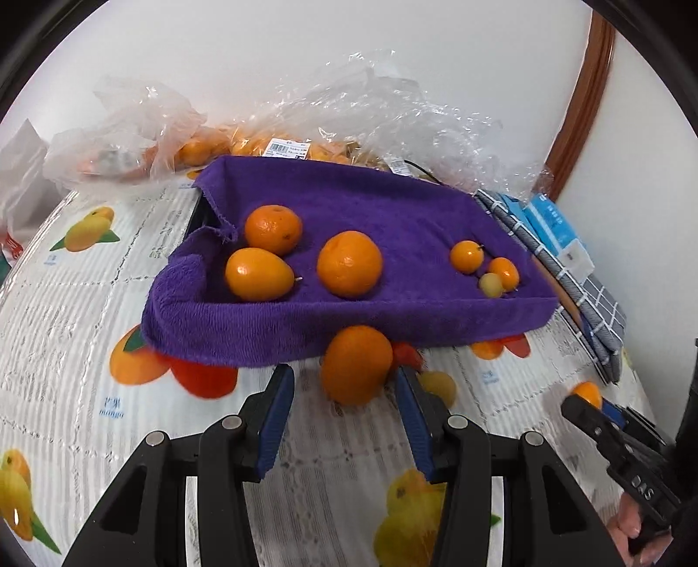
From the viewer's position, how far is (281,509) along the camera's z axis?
0.300 feet

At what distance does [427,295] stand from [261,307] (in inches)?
5.35

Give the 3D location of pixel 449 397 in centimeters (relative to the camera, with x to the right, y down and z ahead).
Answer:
(5.7, 5.1, 13.1)

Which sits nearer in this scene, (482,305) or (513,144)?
(482,305)

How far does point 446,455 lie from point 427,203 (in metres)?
0.317

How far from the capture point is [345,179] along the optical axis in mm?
281

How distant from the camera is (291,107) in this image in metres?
0.319

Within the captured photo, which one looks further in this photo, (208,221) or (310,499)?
(208,221)

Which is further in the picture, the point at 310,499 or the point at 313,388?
the point at 313,388

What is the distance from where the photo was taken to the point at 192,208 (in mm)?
218

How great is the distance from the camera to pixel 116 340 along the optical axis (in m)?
0.118

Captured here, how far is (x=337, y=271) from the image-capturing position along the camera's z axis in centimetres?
16.0

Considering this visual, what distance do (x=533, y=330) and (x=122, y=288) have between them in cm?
36.2

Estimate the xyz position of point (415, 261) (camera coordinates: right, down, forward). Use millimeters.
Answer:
(64, -38, 234)

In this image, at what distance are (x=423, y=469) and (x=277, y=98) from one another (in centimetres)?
45.9

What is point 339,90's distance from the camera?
0.324 metres

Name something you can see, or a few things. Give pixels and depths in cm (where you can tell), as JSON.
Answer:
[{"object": "purple towel", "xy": [392, 209], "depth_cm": 29.7}, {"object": "tablecloth", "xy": [87, 305]}, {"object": "loose orange", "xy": [356, 364], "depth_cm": 11.8}]

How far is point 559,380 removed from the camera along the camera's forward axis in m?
0.189
